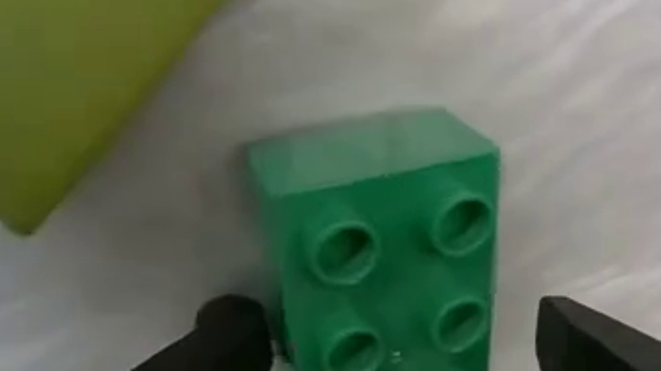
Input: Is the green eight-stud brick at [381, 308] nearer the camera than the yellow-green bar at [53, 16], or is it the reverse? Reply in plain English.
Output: Looking at the green eight-stud brick at [381, 308] and the yellow-green bar at [53, 16], what sits nearer the lens is the yellow-green bar.
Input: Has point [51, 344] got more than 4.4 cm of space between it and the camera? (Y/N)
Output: Y
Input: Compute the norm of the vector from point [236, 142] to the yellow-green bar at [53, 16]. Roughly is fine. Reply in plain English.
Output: As the crow flies, point [236, 142] to the yellow-green bar at [53, 16] is 3 cm.
